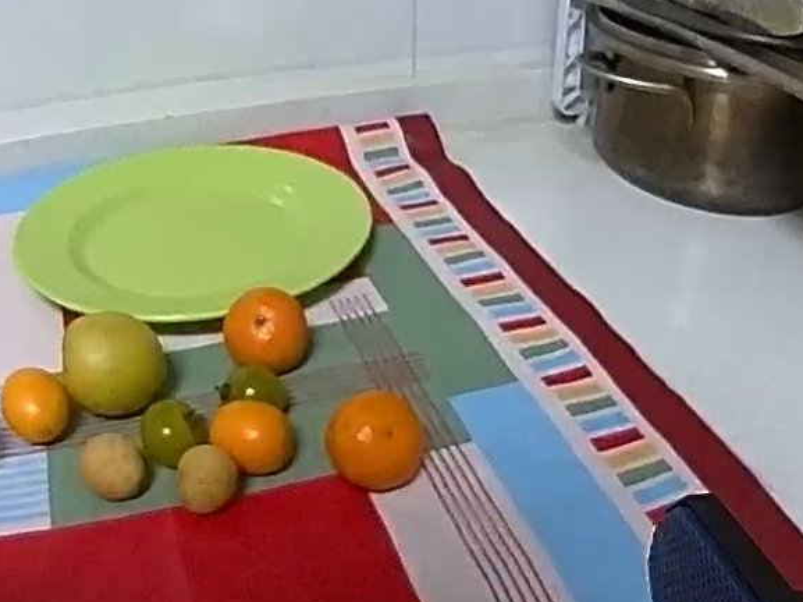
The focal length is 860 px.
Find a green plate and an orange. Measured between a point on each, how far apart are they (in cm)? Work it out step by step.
Green plate: at (157, 236), depth ≈ 54.3 cm
Orange: at (373, 438), depth ≈ 33.8 cm
Gap across the image ≈ 14.6 cm
Depth gap = 54.3 - 33.8 = 20.5 cm
Straight-line distance = sqrt(gap across the image^2 + depth gap^2) = sqrt(14.6^2 + 20.5^2) = 25.2 cm
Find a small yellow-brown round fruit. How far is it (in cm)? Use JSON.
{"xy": [112, 463], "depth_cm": 34.2}
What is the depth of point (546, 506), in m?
0.336
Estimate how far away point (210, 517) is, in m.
0.340
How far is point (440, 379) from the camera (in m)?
0.415
